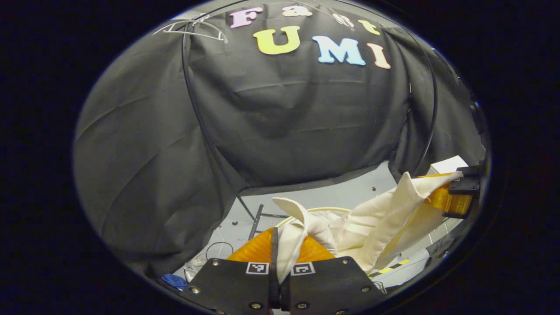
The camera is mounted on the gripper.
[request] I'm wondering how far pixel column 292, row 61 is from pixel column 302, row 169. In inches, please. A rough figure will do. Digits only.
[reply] 33
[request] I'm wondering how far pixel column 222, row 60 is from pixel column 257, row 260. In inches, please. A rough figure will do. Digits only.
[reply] 38
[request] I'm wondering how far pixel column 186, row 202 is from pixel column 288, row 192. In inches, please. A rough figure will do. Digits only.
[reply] 30
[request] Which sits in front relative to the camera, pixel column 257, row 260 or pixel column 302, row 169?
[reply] pixel column 257, row 260
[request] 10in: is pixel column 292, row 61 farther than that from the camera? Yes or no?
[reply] Yes.
